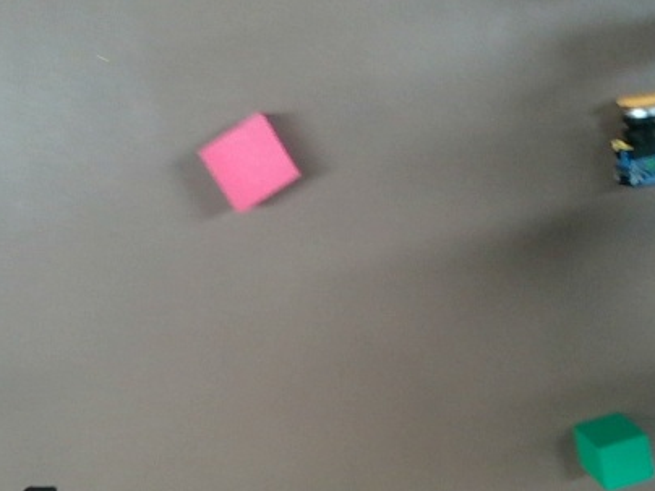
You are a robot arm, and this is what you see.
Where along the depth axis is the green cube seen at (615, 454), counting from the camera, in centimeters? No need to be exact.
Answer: About 60cm.
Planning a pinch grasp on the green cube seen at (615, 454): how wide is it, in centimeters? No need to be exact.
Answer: I'd put it at 6cm.
